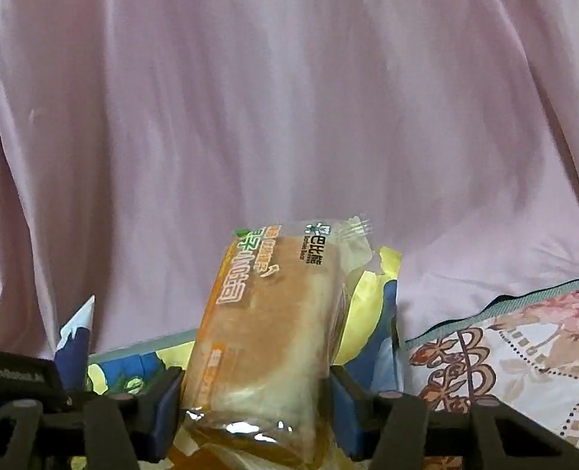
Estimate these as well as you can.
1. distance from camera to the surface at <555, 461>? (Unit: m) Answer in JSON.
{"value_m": 0.059}
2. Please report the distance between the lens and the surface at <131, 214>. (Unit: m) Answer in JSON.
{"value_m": 0.484}
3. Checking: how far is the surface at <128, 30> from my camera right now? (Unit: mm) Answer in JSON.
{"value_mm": 455}
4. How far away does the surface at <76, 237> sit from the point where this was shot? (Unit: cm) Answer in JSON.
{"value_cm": 45.2}
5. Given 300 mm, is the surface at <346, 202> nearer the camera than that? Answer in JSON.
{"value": false}
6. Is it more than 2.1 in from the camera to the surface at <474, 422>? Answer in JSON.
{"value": true}
